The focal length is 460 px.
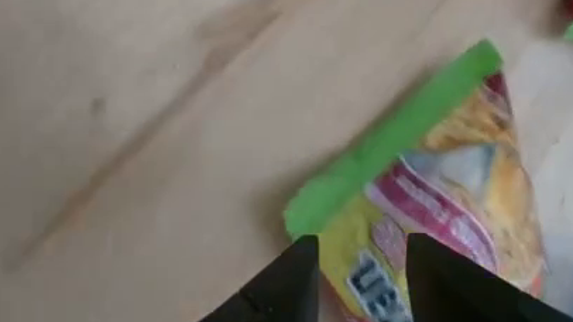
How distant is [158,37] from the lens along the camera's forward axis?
0.12 metres

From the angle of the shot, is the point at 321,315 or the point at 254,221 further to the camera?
the point at 321,315

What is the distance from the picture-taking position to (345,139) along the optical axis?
166mm

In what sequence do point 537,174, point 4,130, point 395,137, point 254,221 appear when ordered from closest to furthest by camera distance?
point 4,130 < point 254,221 < point 395,137 < point 537,174

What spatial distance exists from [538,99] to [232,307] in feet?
0.82

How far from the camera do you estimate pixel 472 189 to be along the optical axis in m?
0.17

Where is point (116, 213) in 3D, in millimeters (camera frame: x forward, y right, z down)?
(121, -44, 14)

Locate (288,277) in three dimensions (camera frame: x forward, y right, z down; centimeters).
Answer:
(7.9, 0.0, 2.0)

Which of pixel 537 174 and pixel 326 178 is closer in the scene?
pixel 326 178

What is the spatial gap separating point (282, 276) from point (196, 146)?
6.2 centimetres

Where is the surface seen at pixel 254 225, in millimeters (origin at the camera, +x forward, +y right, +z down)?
(148, -10, 21)

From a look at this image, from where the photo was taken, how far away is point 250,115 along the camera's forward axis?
14.0 cm

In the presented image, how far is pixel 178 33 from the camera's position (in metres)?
0.12

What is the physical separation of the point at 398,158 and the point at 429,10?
0.212 ft

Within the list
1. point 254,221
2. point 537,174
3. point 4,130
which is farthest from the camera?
point 537,174

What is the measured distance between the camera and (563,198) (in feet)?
1.01

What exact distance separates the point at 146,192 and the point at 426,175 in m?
0.10

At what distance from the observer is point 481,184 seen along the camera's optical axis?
0.578 feet

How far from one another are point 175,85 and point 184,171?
0.94 inches

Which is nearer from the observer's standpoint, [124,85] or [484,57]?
[124,85]

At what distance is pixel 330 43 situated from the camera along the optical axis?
0.15 m

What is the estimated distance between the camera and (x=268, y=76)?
14.2 cm

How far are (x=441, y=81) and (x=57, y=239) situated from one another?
0.479 ft
